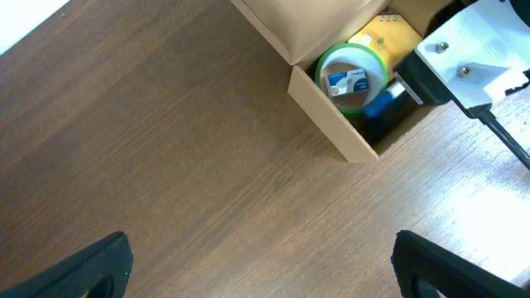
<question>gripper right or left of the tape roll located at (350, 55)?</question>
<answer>left</answer>
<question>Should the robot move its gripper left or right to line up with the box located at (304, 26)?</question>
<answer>right</answer>
